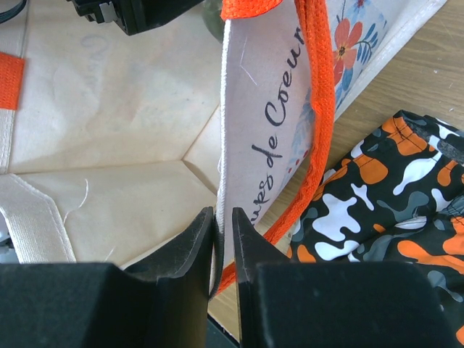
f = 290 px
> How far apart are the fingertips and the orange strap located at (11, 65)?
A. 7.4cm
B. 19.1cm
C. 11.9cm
B
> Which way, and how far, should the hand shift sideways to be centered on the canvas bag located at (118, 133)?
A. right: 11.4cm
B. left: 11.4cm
B
